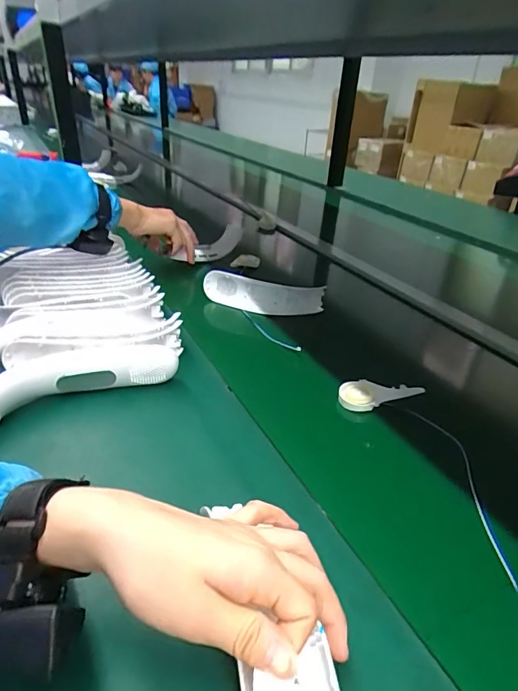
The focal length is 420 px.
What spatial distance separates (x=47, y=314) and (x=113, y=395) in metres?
0.146

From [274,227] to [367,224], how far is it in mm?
324

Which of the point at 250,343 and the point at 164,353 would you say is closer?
the point at 164,353

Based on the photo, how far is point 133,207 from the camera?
2.395 feet

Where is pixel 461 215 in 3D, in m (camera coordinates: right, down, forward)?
(0.758, -0.488, 1.584)

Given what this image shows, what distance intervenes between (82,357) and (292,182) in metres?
1.599

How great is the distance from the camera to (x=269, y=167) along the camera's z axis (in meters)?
2.059

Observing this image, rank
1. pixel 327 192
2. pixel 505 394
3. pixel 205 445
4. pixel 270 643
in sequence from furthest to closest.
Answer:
pixel 327 192 > pixel 505 394 > pixel 205 445 > pixel 270 643

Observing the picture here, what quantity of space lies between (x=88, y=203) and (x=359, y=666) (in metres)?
0.627

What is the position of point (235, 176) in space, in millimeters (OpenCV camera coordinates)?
(-123, -888, 2224)

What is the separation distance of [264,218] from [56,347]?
81.1 cm

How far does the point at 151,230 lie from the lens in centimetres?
76.0

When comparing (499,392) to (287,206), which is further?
(287,206)

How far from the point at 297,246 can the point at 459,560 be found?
2.738ft

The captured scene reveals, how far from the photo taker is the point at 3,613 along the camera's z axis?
19.6 centimetres

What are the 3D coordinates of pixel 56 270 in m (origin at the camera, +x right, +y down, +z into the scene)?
(-0.316, -0.117, 0.660)

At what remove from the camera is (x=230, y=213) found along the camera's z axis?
2.446 meters

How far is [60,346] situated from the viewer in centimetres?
47.5

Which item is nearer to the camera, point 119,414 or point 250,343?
point 119,414

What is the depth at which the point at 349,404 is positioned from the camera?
0.492m

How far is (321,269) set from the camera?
102.3cm

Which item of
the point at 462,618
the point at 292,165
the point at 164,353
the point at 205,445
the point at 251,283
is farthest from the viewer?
the point at 292,165

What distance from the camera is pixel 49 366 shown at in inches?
17.74
